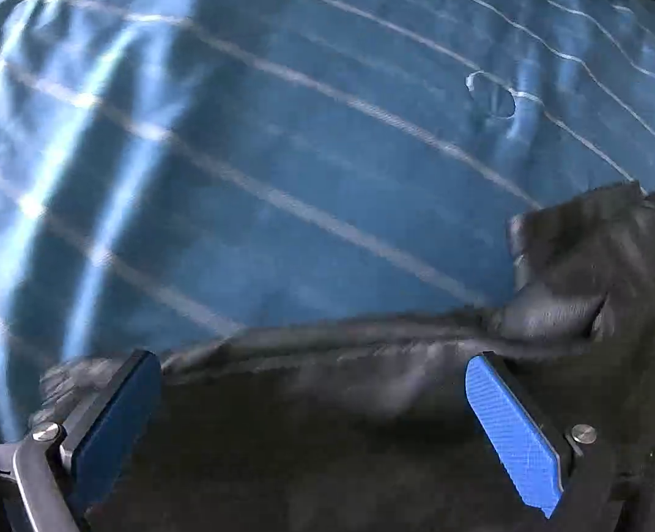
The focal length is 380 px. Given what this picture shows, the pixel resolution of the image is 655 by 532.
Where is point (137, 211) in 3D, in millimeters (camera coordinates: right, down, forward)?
(-73, -20, 130)

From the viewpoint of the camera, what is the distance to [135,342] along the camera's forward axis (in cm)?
12.8

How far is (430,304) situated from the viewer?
0.481 feet

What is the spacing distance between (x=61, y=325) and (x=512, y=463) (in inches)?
6.34

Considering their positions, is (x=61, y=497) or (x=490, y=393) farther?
(x=490, y=393)

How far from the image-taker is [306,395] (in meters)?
0.128

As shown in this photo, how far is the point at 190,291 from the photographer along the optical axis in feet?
0.440

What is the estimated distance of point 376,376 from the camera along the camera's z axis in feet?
0.423

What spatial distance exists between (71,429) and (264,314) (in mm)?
83

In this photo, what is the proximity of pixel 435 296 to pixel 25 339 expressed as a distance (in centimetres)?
17.5

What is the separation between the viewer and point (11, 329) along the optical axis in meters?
0.118

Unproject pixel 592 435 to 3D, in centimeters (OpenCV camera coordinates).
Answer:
(6.1, 4.0, 6.4)

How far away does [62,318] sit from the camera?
12.2 centimetres

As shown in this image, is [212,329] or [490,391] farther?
[212,329]

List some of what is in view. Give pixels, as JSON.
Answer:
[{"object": "black leather-look garment", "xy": [369, 439]}, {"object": "blue striped bedspread", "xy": [246, 103]}]

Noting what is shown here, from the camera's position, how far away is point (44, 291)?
122mm

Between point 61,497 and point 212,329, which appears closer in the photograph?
point 61,497

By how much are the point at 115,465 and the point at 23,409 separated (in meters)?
0.091
